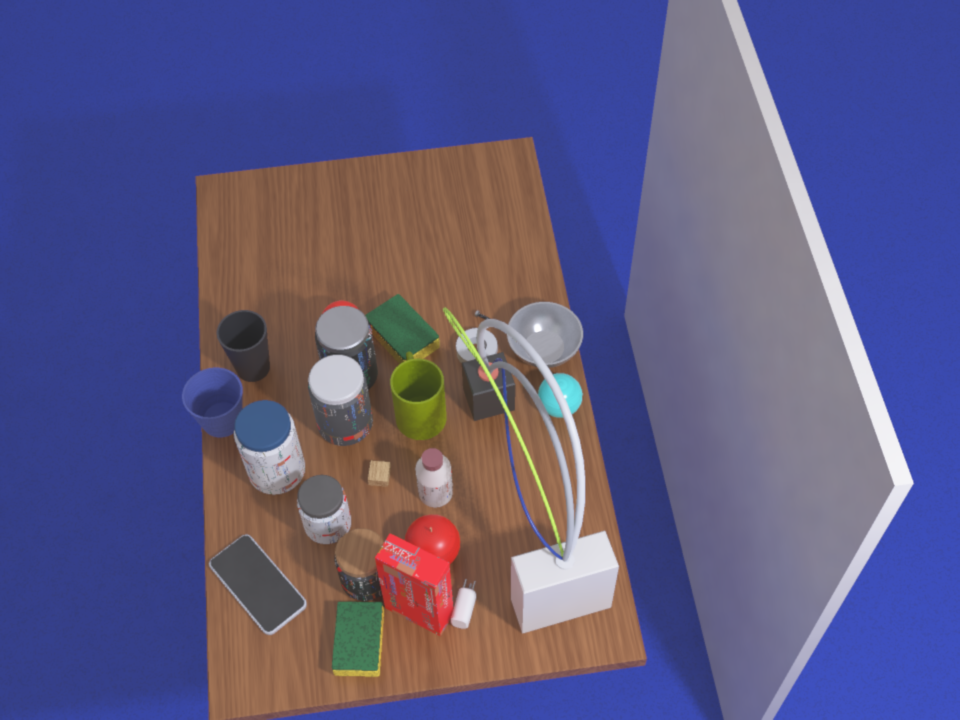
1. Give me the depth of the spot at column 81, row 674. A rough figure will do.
approximately 2.4m
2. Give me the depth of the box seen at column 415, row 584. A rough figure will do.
approximately 1.6m
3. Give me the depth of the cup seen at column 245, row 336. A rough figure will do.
approximately 2.0m
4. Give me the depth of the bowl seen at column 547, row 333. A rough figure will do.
approximately 2.0m
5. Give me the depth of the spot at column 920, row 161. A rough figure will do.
approximately 3.0m
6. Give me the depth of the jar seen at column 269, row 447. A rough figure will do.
approximately 1.7m
